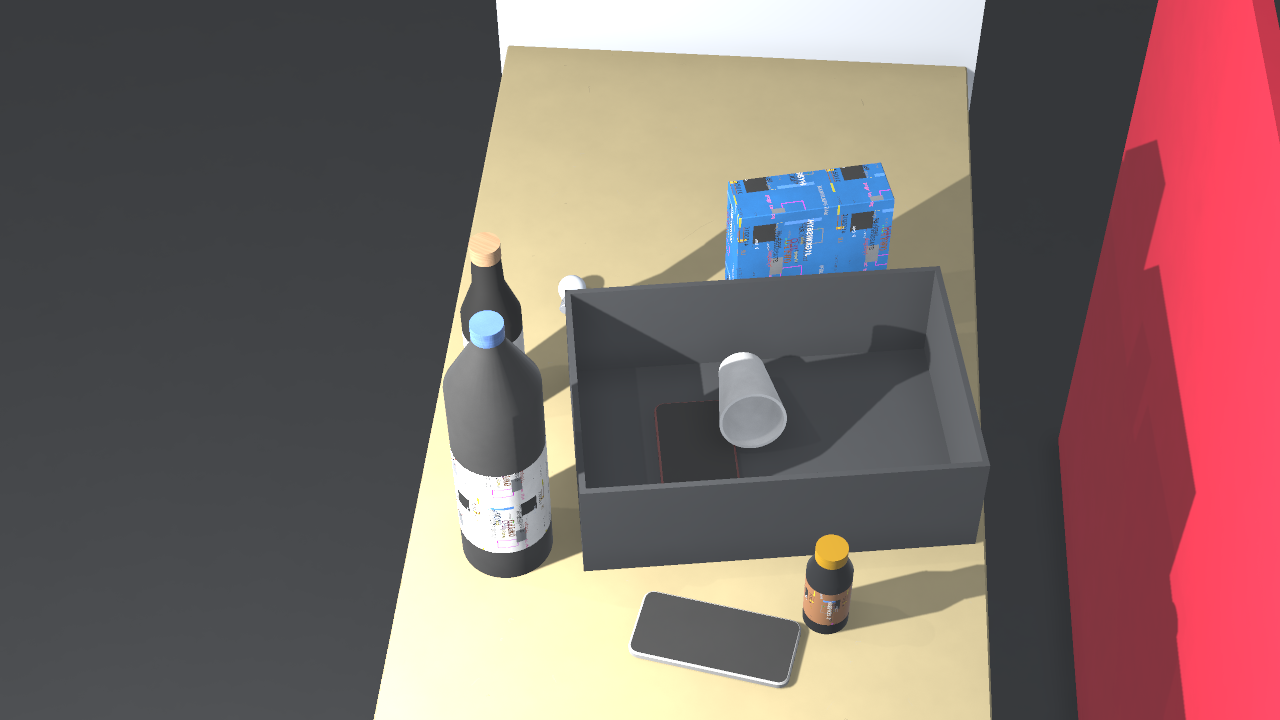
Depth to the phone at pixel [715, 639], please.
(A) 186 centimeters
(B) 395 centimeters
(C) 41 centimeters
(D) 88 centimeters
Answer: A
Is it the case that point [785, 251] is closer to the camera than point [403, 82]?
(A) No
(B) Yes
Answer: B
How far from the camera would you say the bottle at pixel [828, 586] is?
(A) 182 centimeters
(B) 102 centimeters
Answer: A
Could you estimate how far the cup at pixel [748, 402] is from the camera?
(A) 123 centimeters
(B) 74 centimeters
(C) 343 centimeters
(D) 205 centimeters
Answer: D
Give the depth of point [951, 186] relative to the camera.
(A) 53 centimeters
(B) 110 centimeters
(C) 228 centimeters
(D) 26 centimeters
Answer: C
